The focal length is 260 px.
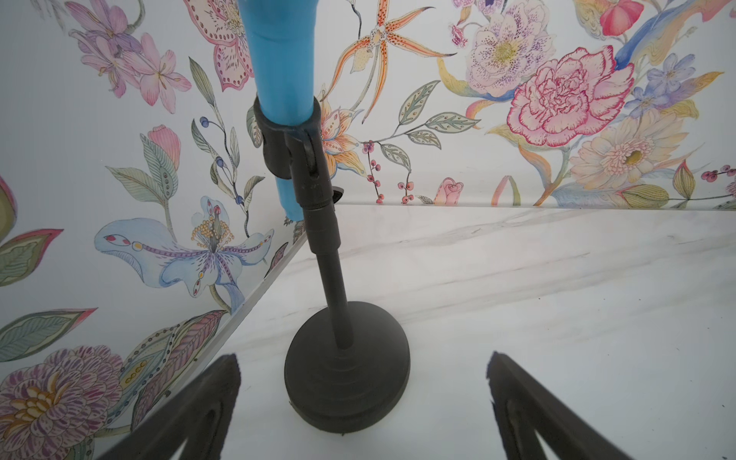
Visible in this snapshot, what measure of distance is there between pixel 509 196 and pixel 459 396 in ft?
1.289

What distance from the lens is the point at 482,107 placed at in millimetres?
436

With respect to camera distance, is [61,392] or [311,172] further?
[61,392]

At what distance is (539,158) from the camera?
0.445m

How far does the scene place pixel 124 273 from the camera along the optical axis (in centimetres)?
24.9

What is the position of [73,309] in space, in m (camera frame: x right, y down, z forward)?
(-0.244, 0.067, 0.216)

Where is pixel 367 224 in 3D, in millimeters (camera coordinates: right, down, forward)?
(4, 0, 457)

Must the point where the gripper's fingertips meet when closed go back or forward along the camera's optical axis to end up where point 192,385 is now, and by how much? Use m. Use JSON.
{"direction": "back", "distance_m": 0.018}

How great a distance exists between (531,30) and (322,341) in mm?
482

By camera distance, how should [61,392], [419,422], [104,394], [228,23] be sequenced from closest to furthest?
1. [419,422]
2. [61,392]
3. [104,394]
4. [228,23]

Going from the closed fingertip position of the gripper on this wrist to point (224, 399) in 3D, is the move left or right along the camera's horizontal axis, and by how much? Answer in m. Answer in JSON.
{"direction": "left", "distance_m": 0.048}

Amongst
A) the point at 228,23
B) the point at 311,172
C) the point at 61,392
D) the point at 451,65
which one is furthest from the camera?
the point at 451,65

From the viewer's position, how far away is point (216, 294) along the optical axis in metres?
0.349

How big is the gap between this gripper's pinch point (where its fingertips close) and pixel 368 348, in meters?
0.145

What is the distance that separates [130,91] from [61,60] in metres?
0.047

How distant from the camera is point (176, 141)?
29.2cm

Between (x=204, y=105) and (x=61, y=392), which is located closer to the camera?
(x=61, y=392)

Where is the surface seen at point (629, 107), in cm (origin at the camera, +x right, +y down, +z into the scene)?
(39.5, -16.2, 38.3)

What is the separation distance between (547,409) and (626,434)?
17.1cm

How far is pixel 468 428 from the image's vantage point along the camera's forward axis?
0.181 m

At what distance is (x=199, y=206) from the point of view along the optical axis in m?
0.324

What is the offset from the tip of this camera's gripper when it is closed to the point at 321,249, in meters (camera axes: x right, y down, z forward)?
(-0.030, -0.034, 0.085)

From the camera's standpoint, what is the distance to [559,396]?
18.8cm

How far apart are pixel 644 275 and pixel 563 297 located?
103mm

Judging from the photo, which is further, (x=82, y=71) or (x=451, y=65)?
(x=451, y=65)

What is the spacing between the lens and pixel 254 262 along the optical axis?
0.422m

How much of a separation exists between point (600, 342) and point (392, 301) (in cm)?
18.6
